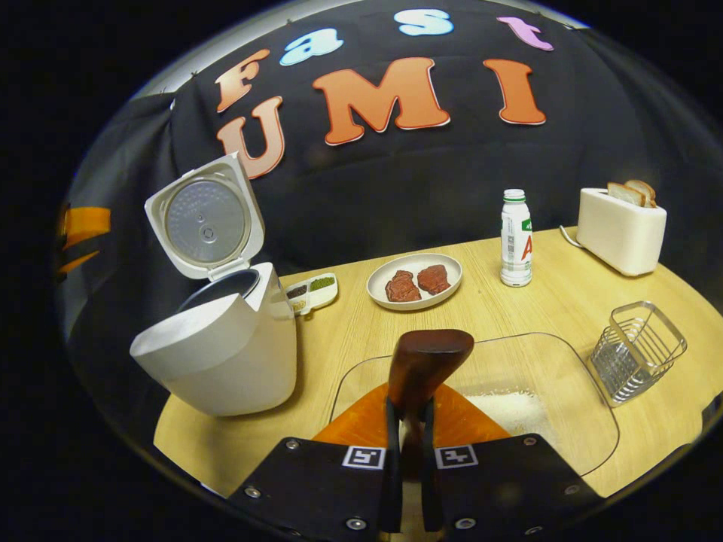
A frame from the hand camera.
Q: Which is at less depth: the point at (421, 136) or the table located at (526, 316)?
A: I'd say the table located at (526, 316).
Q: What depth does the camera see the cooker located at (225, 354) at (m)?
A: Around 0.224 m.
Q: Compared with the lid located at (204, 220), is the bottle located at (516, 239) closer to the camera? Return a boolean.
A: True
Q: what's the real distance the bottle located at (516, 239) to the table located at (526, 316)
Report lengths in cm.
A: About 14.9 cm apart.
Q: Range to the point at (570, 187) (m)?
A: Roughly 0.509 m from the viewpoint.
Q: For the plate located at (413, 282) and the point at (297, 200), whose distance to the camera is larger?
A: That would be the point at (297, 200).
